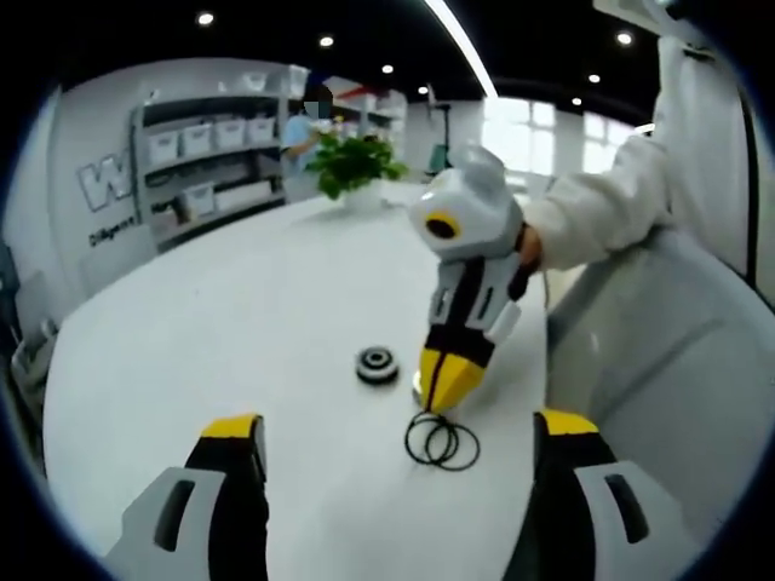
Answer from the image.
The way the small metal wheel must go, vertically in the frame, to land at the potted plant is up.
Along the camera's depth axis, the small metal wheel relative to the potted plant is closer.
